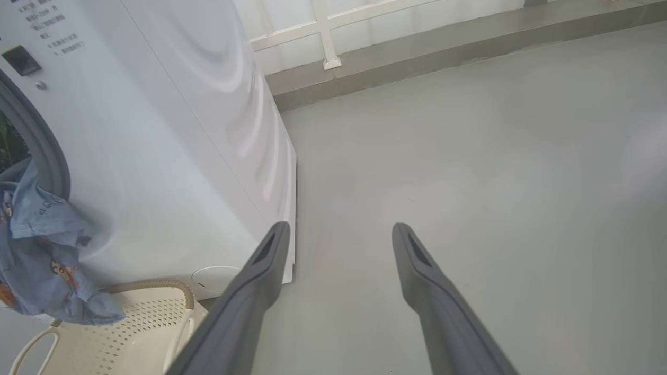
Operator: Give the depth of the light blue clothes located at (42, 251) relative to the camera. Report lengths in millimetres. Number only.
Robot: 345
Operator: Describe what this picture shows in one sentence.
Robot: A gripper's two dark fingers point over a smooth grey floor, beside a white front-loading washing machine with blue fabric hanging from its door opening over a cream basket.
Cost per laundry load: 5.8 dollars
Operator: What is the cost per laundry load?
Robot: The cost per laundry load is 5.8 dollars.
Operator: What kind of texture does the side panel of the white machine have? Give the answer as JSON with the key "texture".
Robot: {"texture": "raised wavy ridges"}
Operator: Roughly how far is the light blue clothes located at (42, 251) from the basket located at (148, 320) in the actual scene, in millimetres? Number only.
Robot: 229
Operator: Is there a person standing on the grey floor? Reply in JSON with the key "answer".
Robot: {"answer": "no"}
